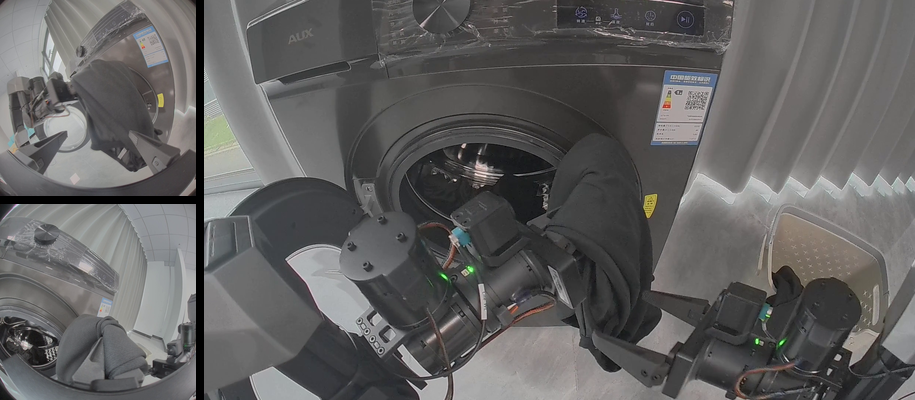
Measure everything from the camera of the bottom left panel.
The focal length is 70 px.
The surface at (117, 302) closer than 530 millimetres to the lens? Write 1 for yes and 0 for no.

0

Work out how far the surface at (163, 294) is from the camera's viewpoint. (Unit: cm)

~159.4 centimetres

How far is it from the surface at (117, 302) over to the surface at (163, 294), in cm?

~195.9 centimetres

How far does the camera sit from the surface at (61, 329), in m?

~0.171 metres

